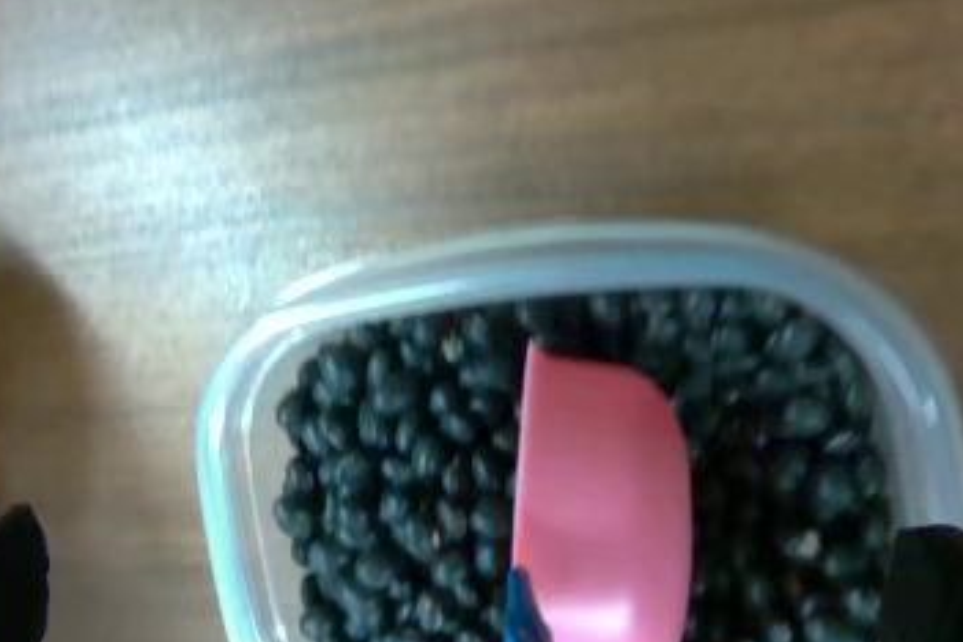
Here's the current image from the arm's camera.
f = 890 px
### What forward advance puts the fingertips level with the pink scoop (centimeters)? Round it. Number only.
5

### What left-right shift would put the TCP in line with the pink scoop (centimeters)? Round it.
right: 2

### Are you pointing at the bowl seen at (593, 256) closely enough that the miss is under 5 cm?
Yes.

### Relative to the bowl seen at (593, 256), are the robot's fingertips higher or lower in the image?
Lower.

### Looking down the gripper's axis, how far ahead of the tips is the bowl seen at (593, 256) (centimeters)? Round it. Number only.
8

